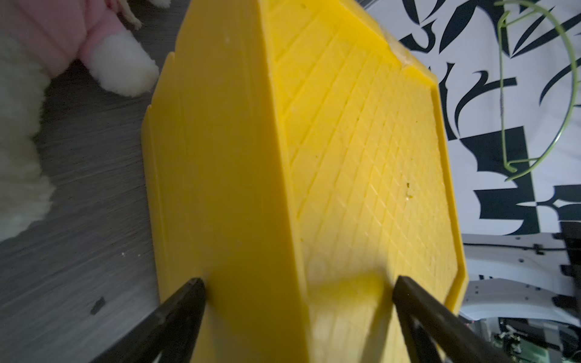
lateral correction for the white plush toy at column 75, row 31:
0.160 m to the left
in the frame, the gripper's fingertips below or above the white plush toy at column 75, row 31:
below
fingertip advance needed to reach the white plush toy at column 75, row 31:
0.113 m
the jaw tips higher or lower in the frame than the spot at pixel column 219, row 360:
higher
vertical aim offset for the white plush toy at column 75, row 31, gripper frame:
0.109 m up
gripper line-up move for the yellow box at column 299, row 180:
0.001 m to the right, then 0.054 m up
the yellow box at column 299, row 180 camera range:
0.071 m
